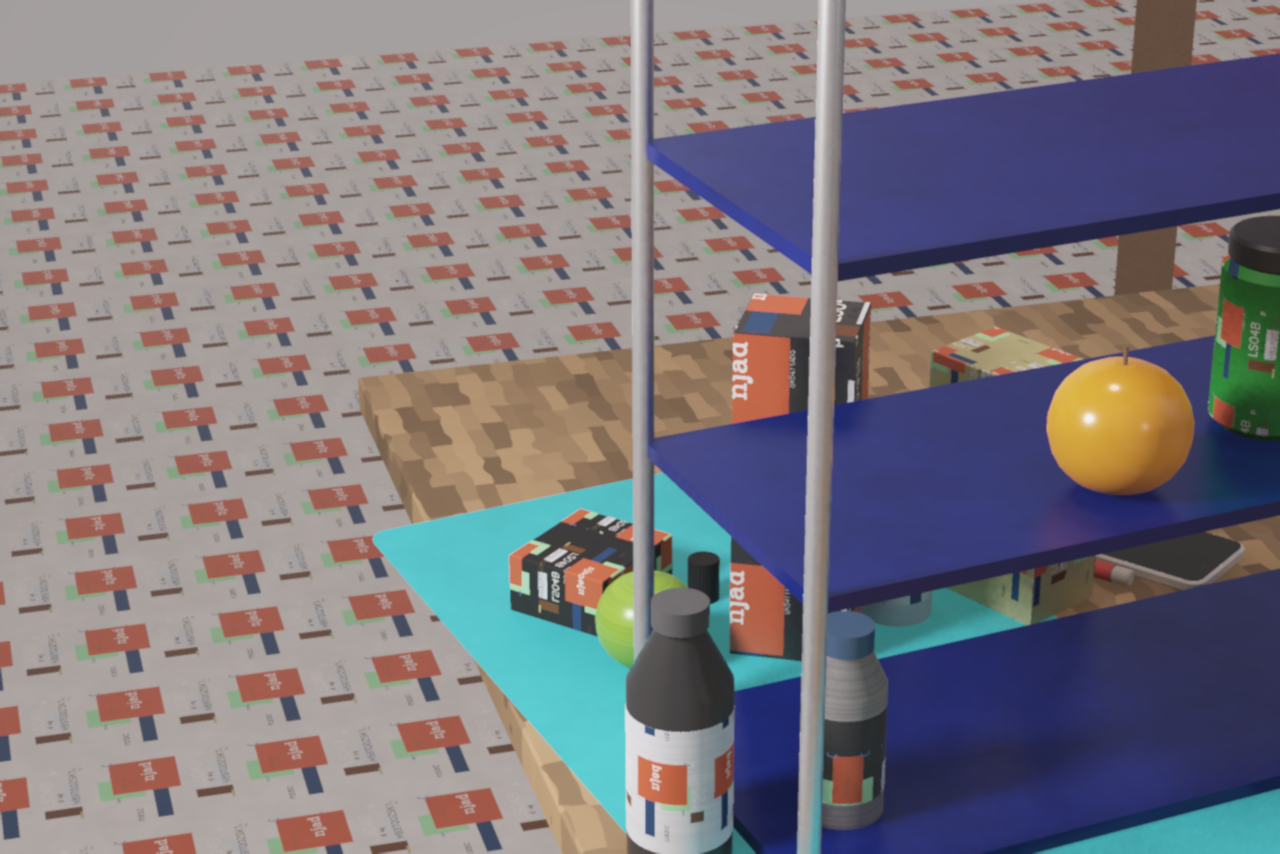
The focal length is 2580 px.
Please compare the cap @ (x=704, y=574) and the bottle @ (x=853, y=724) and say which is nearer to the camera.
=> Of the two, the cap @ (x=704, y=574) and the bottle @ (x=853, y=724), the one nearest the camera is the bottle.
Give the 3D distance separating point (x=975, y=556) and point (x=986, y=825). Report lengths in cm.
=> The straight-line distance between point (x=975, y=556) and point (x=986, y=825) is 17 centimeters.
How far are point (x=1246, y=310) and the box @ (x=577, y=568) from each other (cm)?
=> The Euclidean distance from point (x=1246, y=310) to the box @ (x=577, y=568) measures 44 centimeters.
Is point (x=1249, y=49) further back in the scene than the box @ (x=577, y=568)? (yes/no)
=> Yes.
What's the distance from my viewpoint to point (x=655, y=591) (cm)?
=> From where the picture was taken, point (x=655, y=591) is about 153 centimeters away.
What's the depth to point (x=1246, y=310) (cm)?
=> From the viewpoint of this photo, point (x=1246, y=310) is 139 centimeters away.
